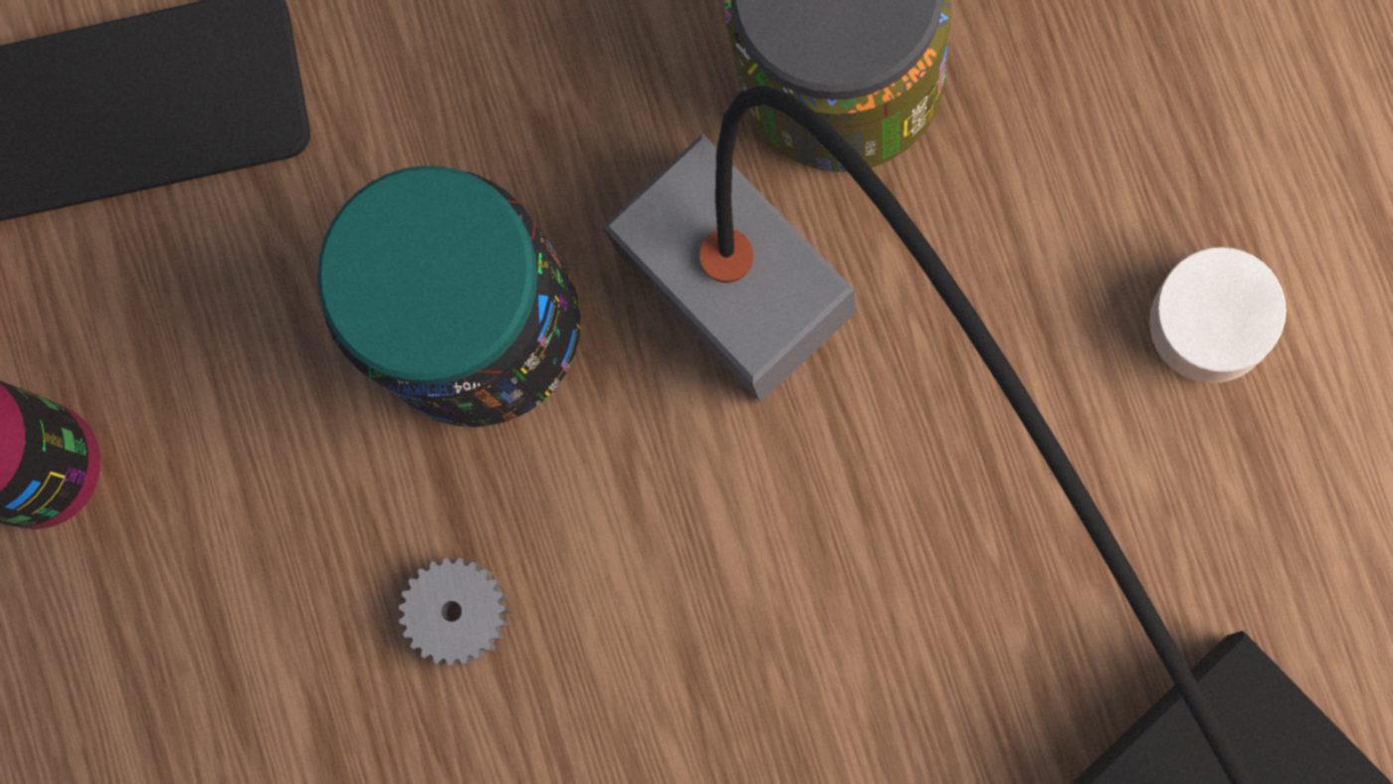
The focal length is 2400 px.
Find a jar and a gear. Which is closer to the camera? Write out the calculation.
Jar: at (449, 295), depth ≈ 86.2 cm
Gear: at (436, 603), depth ≈ 95.1 cm
Depths: 86.2 < 95.1
Closer: jar
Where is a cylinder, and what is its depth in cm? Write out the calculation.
Position in the image: (1217, 314)
Opposite edges: (1167, 363), (1265, 265)
Span in the image = √((1265 - 1167)² + (363 - 265)²) = 139 px
Real span ≈ 5.3 cm
Distance = focal length · real span / span in the image = 2400 · 5.3 / 139 = 91.5 cm
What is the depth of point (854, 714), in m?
0.945
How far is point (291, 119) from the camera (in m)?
0.989
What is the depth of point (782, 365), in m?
0.931
